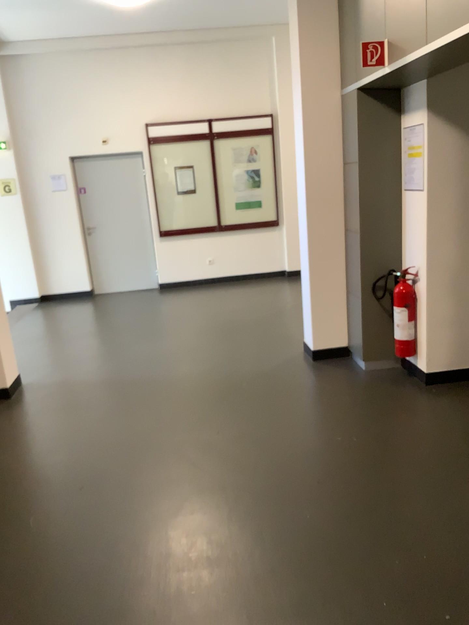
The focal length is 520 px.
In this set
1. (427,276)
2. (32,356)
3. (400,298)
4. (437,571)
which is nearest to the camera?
(437,571)

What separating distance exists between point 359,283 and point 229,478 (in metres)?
2.04

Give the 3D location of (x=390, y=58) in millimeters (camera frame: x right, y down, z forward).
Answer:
(880, -1382, 2934)

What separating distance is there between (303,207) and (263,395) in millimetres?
1514

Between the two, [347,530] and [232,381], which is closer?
[347,530]

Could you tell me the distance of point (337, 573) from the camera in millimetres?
2086

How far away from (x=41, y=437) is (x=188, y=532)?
1.49m

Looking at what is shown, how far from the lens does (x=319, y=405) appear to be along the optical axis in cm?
359

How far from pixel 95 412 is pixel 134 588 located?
1791mm

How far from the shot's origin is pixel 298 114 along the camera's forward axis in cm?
402

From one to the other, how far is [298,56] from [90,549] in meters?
3.52

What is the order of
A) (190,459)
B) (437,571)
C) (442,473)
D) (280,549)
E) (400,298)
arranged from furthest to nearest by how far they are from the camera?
(400,298) → (190,459) → (442,473) → (280,549) → (437,571)

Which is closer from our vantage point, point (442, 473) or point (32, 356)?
point (442, 473)

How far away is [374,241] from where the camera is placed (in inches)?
157

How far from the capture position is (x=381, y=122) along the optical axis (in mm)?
3711

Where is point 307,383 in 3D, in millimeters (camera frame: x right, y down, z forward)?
(565, 591, 3988)

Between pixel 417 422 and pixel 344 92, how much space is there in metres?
2.28

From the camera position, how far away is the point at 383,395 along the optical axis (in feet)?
12.0

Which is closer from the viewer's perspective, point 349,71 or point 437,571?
point 437,571

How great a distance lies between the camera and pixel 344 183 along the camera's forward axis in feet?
13.3

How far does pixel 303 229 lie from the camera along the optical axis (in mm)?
4223

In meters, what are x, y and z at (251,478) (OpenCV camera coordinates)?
(0.10, 0.92, 2.78)

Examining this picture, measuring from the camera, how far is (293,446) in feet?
10.0
